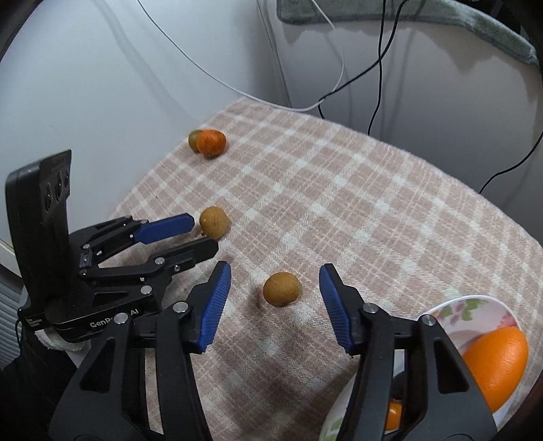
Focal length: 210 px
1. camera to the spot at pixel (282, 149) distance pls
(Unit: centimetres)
roughly 23.8 centimeters
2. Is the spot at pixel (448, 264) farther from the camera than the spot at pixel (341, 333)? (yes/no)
yes
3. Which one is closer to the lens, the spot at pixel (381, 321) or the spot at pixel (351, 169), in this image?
the spot at pixel (381, 321)
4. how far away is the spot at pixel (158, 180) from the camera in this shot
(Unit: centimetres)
roughly 27.1 centimeters
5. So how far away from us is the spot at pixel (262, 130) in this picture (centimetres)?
roughly 27.0 centimeters
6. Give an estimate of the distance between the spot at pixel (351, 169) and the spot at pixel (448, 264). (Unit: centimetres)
roughly 13.3 centimeters
